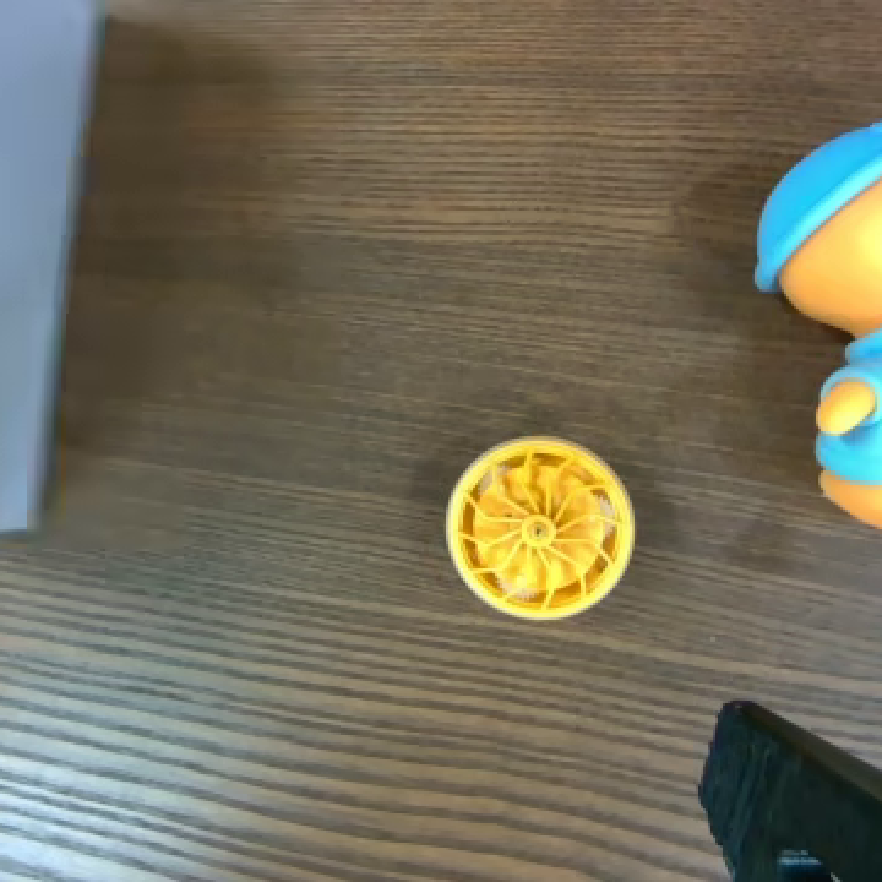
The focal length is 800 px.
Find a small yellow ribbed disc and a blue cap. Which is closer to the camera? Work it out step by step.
Small yellow ribbed disc: pixel (537, 525), depth ~ 22.1 cm
Blue cap: pixel (836, 187), depth ~ 19.2 cm
Comparison: 19.2 < 22.1
Closer to the camera: blue cap
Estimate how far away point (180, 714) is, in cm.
27.0
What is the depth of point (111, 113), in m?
0.286
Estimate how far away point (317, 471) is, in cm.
26.2
